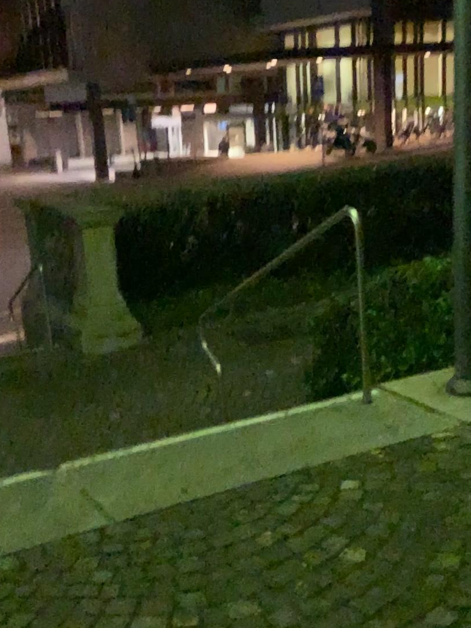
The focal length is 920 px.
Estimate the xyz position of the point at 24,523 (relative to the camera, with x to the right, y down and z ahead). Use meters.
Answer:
(-0.77, 0.77, 3.42)

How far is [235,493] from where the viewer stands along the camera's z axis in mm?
3568

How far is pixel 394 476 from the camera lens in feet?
11.8

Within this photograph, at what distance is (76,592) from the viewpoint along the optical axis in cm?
288

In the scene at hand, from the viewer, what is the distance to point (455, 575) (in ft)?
9.17

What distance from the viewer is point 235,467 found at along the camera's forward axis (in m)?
3.81

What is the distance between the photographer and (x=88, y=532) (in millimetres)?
3324

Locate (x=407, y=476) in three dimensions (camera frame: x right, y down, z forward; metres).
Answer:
(0.67, 0.64, 3.58)

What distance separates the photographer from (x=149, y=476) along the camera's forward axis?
3.78 metres

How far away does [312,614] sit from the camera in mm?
2649

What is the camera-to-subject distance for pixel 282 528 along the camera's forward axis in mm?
3232
